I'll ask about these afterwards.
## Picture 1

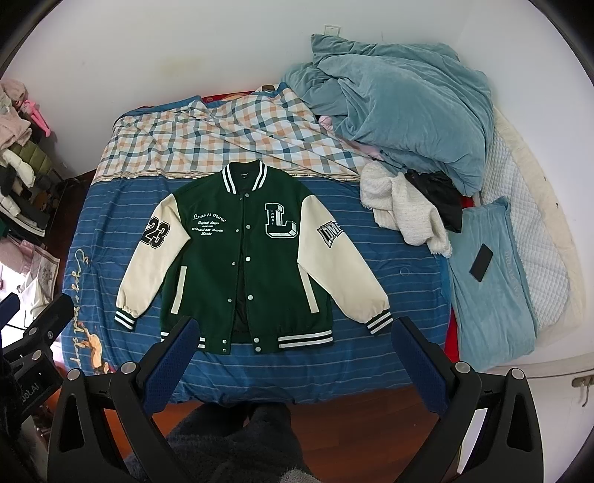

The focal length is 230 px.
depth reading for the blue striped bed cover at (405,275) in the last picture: 631 mm
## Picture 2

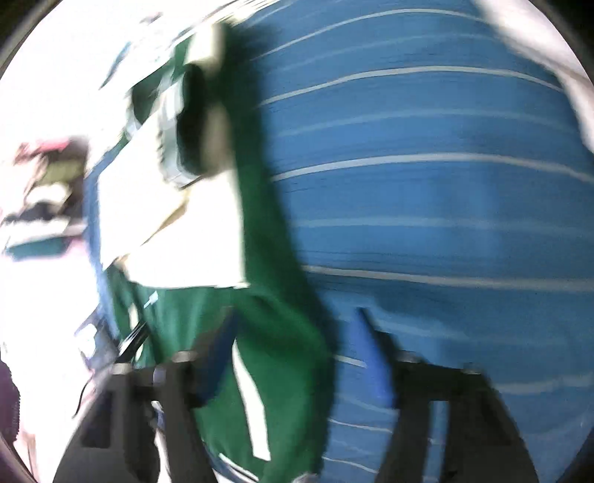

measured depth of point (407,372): 66 mm
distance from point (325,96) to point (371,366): 179 mm
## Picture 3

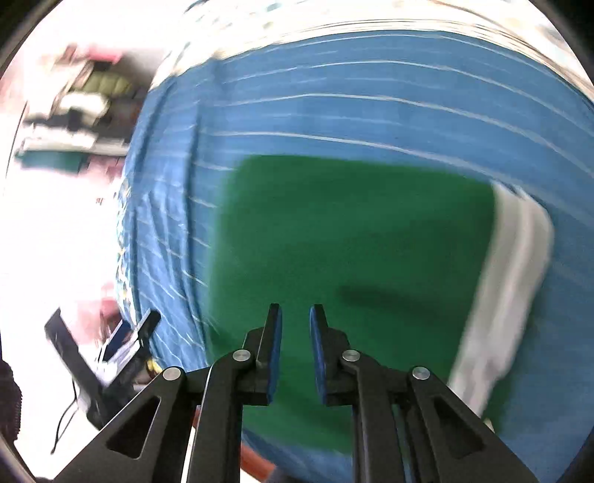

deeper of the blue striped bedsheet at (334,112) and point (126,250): point (126,250)
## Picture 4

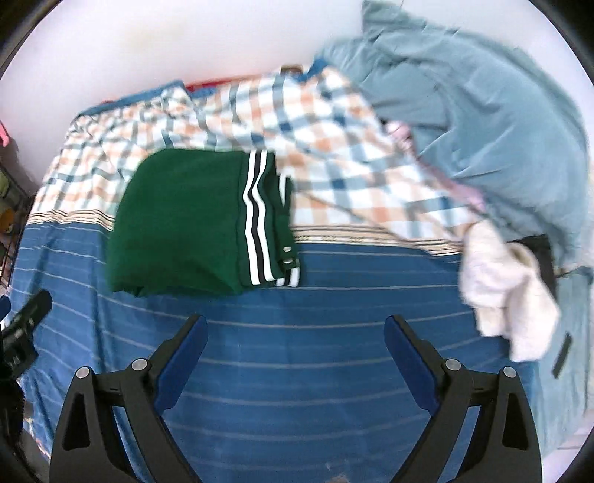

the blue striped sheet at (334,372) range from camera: 384 mm
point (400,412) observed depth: 349 mm
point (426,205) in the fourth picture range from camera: 467 mm
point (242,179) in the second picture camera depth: 186 mm
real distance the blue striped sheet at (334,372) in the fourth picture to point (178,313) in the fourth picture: 328 mm
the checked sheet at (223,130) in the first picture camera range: 807 mm
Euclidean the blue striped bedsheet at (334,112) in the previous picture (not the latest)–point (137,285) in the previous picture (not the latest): 476 mm
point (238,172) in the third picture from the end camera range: 188 mm
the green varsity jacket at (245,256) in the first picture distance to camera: 620 mm
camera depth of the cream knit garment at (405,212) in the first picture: 599 mm
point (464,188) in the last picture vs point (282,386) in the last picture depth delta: 82 mm
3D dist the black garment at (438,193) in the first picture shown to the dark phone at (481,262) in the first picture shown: 288 mm
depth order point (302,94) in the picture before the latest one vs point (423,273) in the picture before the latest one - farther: point (302,94) in the picture before the latest one
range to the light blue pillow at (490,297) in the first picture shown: 554 mm
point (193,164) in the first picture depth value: 750 mm
